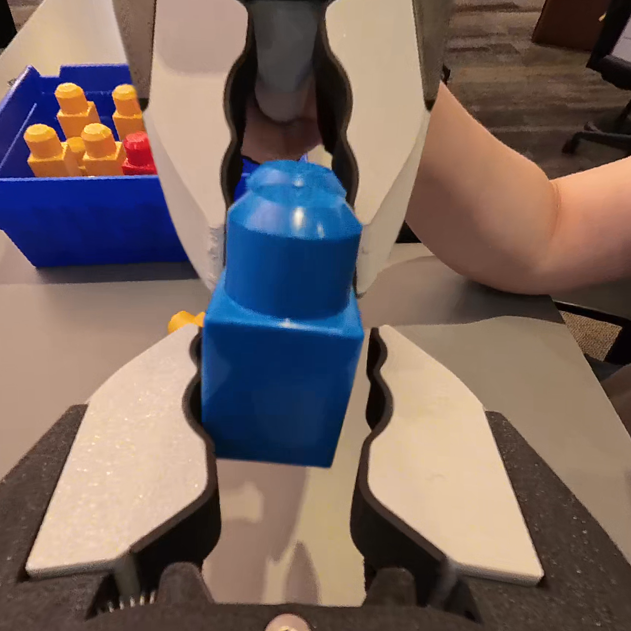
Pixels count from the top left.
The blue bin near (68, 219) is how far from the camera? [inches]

It's about 14.0 in away.

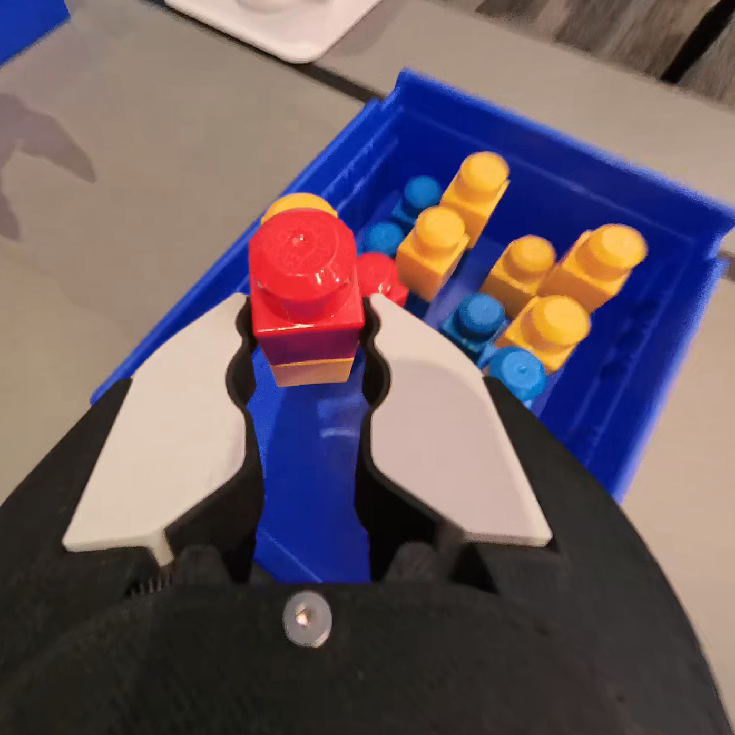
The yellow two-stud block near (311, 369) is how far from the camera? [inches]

It's about 6.1 in away.

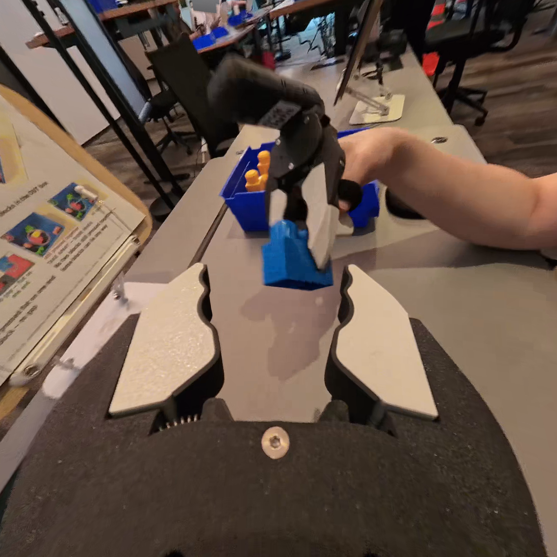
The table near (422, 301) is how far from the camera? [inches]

It's about 13.4 in away.

